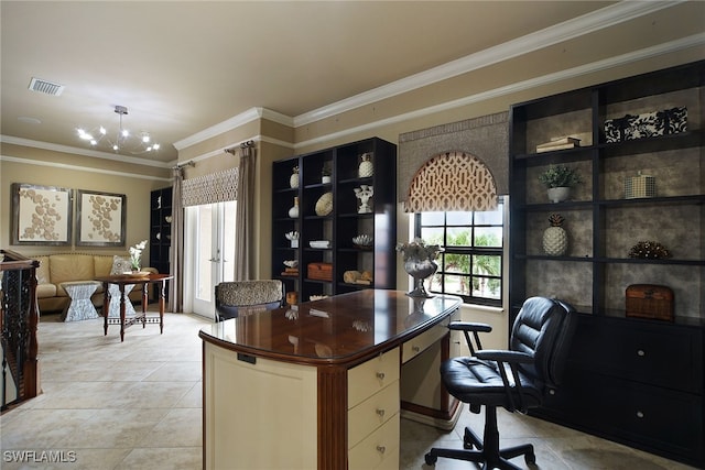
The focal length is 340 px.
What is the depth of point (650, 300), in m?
2.20
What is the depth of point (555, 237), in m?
2.60
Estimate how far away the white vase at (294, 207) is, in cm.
444.9
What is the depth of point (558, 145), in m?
2.53
